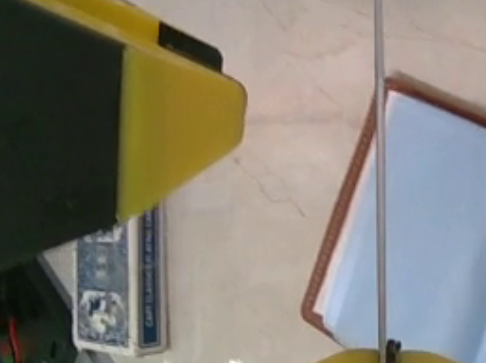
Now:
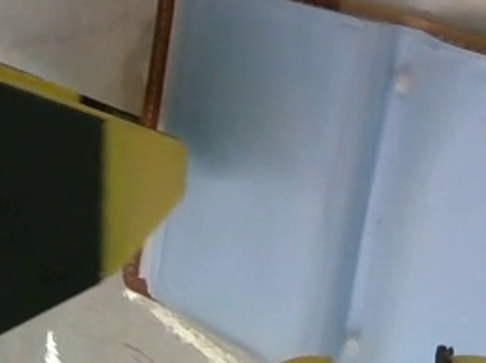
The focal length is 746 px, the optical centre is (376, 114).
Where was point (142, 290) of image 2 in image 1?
[317, 324]
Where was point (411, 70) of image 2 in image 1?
out of view
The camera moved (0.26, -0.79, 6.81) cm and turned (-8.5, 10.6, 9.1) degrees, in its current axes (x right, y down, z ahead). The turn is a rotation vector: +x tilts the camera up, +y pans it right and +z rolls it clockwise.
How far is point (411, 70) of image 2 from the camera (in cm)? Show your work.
In image 1: out of view, so can't triangulate
Estimated depth ≈ 16.8 cm
